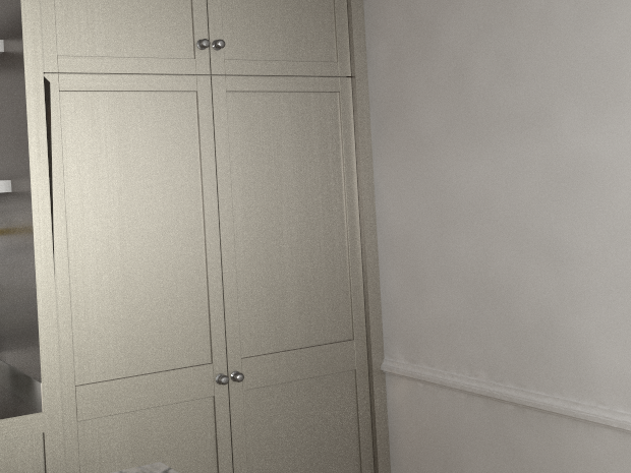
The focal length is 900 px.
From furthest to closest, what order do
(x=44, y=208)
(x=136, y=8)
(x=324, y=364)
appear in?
(x=324, y=364) → (x=136, y=8) → (x=44, y=208)

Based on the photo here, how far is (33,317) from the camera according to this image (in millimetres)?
2238

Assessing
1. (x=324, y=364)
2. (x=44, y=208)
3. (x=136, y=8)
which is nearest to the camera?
(x=44, y=208)

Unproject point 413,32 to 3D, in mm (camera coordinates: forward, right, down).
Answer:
(2545, 278, -580)

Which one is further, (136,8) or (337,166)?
(337,166)

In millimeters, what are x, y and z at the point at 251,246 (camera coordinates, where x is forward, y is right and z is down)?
(2563, -181, 28)

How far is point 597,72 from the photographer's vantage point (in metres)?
2.04

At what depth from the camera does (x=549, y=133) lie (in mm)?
2175

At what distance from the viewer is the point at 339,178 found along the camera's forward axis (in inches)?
107

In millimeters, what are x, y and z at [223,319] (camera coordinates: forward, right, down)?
(2508, -256, 230)

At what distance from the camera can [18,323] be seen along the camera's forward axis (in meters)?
2.36

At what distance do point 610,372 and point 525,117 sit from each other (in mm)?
628

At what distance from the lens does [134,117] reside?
236 cm

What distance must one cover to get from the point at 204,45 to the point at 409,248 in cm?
83

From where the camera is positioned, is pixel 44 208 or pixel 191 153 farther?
pixel 191 153

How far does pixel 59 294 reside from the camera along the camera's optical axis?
88.6 inches

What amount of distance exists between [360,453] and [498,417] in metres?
0.53

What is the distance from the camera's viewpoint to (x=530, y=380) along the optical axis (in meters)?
2.30

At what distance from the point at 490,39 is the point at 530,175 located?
0.37m

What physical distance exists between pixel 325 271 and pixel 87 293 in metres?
0.74

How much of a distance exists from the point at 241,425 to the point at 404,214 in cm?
76

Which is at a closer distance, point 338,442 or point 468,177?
point 468,177

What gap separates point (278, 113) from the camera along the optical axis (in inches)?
102
